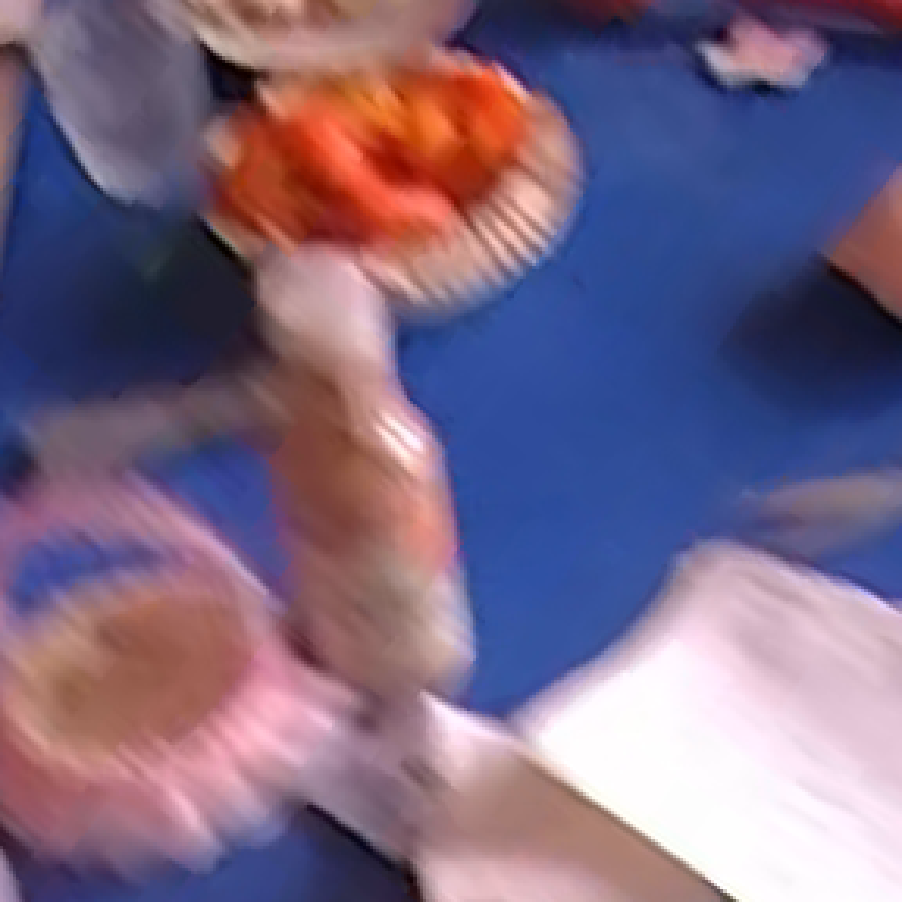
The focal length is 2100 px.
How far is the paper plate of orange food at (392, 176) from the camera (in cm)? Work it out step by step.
Edge pixels: (209, 183), (584, 183)
Real size ≈ 18.2 cm
Size in the image = 584 − 209 = 375 px
Depth = focal length × real size ÷ size in the image = 2100 × 18.2 ÷ 375 = 101.9 cm
